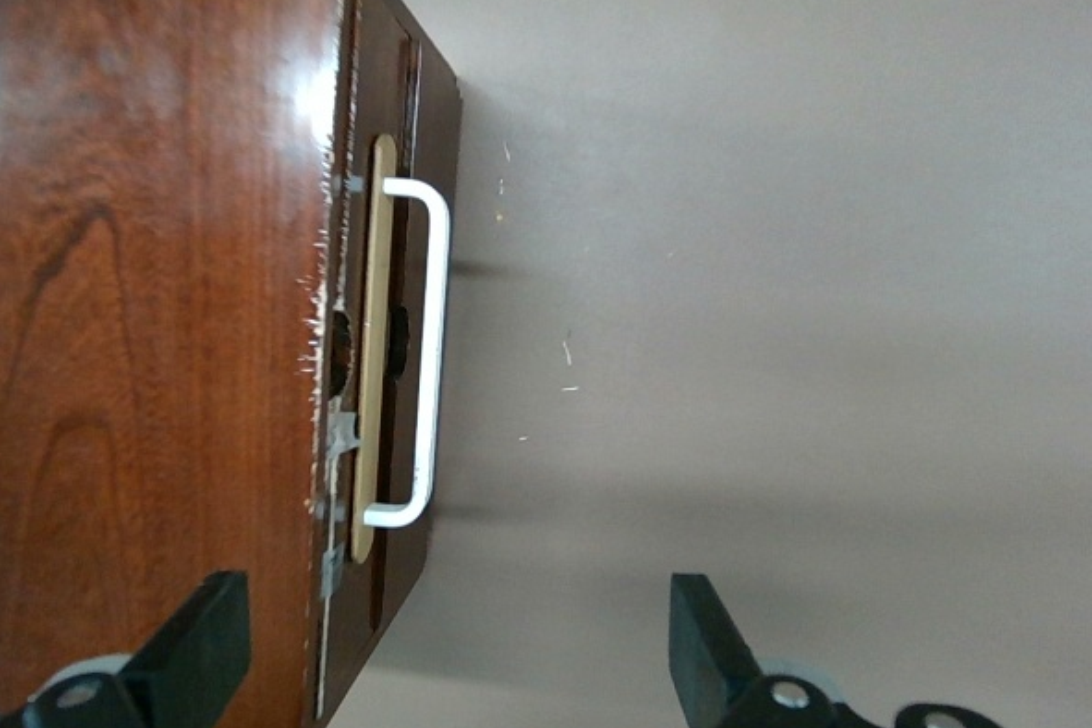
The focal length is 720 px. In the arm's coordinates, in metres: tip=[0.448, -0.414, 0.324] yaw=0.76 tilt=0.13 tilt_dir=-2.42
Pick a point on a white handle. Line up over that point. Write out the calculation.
White handle: pixel (379, 514)
Spot straight below the gripper: (552, 371)
Error right in the picture ≈ -0.072 m
Error up in the picture ≈ -0.044 m
Picture right, in the arm's axes = (cos(yaw), sin(yaw)) = (cos(0.76), sin(0.76)) = (0.725, 0.689)
Picture up, in the arm's axes = (-sin(yaw), cos(yaw)) = (-0.689, 0.725)
Move = error right * picture right + error up * picture up = -0.072 * (0.725, 0.689) + (-0.044) * (-0.689, 0.725) = (-0.022, -0.082) m
Target = tip + move = (0.448, -0.414) + (-0.022, -0.082) = (0.426, -0.496) m
Length of the move = sqrt((-0.022)^2 + (-0.082)^2) = 0.085 m
Lined up before moving (within 0.02 m)? 0.085 >= 0.02, so no
